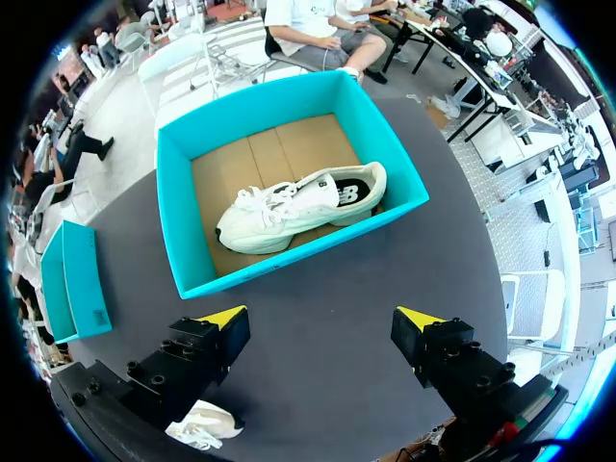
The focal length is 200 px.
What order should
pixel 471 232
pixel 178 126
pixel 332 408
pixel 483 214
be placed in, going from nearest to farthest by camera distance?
pixel 178 126, pixel 332 408, pixel 471 232, pixel 483 214

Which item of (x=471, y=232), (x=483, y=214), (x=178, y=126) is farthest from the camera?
(x=483, y=214)

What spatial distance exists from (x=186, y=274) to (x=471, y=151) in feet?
7.507

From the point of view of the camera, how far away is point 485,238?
435 mm

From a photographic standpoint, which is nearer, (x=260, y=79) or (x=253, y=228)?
(x=253, y=228)

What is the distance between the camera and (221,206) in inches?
14.25

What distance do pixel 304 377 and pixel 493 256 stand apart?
0.585 meters

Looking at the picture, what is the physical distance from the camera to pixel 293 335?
13.56 inches

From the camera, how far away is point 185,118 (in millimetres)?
252

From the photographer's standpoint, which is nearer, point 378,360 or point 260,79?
point 378,360

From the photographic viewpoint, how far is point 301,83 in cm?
30.1

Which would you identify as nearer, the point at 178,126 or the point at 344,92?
the point at 178,126

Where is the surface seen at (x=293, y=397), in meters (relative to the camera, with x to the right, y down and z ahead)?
(-0.060, 0.331, 0.320)

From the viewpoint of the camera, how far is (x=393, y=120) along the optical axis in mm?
460

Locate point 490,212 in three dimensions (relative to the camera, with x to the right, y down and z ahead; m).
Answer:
(1.383, -0.202, 1.232)

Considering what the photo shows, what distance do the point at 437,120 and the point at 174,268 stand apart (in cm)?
202.4

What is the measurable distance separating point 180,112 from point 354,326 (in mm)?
1262

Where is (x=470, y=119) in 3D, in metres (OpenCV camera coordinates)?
(1.140, -0.901, 1.049)

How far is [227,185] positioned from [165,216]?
17.1 cm

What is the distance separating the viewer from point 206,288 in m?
0.211

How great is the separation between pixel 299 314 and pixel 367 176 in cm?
27.0

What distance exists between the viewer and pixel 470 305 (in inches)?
15.60

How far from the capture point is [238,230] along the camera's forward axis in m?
0.297
